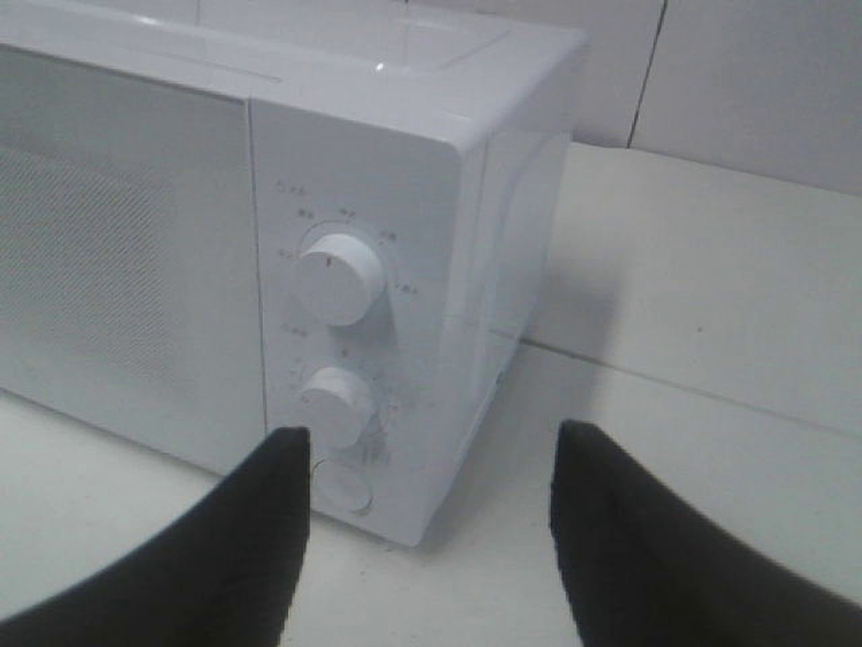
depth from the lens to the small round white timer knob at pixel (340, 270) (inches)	11
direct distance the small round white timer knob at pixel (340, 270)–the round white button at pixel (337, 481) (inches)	6
